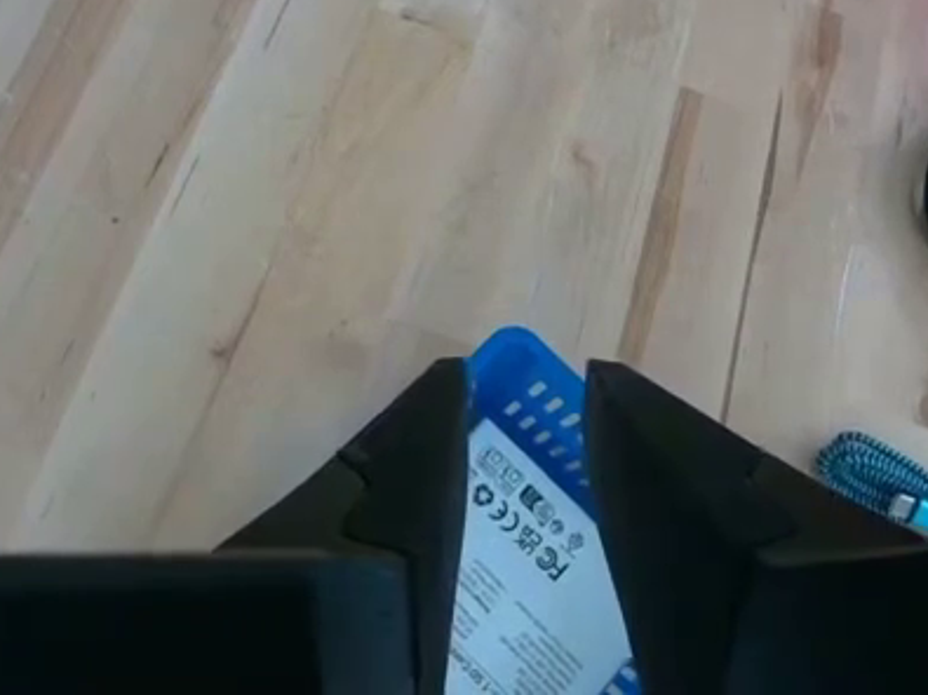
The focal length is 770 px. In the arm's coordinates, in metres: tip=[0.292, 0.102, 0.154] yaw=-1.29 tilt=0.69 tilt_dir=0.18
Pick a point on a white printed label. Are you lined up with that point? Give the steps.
White printed label: at (529, 531)
Where the gripper would land, going straight down: (462, 467)
Gap right in the picture ≈ 0.020 m
Gap up in the picture ≈ -0.021 m
Picture right, in the arm's axes = (cos(yaw), sin(yaw)) = (cos(-1.29), sin(-1.29)) = (0.277, -0.961)
Picture up, in the arm's axes = (-sin(yaw), cos(yaw)) = (0.961, 0.277)
Move = gap right · picture right + gap up · picture up = 0.020 · (0.277, -0.961) + (-0.021) · (0.961, 0.277) = (-0.015, -0.025) m
Target = tip + move = (0.292, 0.102) + (-0.015, -0.025) = (0.277, 0.077) m
Distance to move = √((-0.015)² + (-0.025)²) = 0.029 m
Lined up (within 0.02 m)? 0.029 ≥ 0.02, so no
